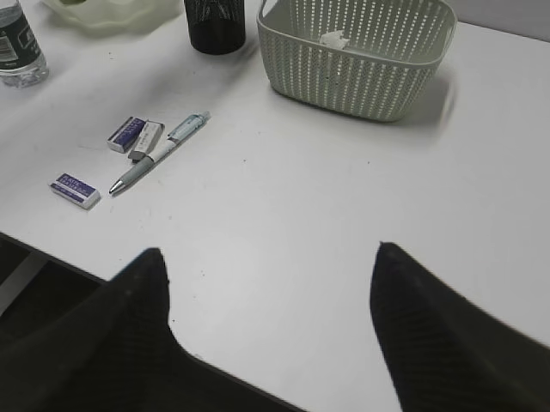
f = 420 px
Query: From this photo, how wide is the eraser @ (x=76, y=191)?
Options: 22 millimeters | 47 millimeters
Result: 22 millimeters
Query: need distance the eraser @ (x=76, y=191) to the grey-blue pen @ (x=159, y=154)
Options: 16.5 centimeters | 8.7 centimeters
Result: 8.7 centimeters
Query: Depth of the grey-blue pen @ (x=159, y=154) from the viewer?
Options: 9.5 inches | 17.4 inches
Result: 17.4 inches
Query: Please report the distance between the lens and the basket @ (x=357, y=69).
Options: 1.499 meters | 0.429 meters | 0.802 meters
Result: 0.429 meters
